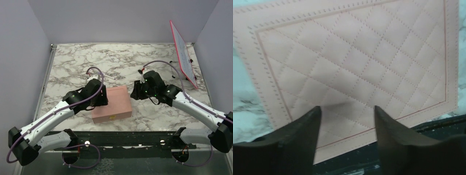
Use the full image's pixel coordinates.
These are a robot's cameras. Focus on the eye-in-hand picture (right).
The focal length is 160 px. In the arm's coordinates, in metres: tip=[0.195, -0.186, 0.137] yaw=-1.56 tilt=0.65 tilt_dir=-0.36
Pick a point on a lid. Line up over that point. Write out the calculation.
Lid: pixel (359, 54)
Going straight down, the gripper lands at: (342, 102)
Offset right in the picture ≈ 0.018 m
Offset up in the picture ≈ 0.049 m
Picture right, in the arm's axes = (cos(yaw), sin(yaw)) = (cos(-1.56), sin(-1.56)) = (0.011, -1.000)
Picture up, in the arm's axes = (-sin(yaw), cos(yaw)) = (1.000, 0.011)
Move = offset right × picture right + offset up × picture up = 0.018 × (0.011, -1.000) + 0.049 × (1.000, 0.011) = (0.049, -0.017) m
New position = tip + move = (0.195, -0.186) + (0.049, -0.017) = (0.244, -0.203) m
Distance to move = √(0.049² + (-0.017)²) = 0.052 m
Lined up already (within 0.02 m)? 0.052 ≥ 0.02, so no
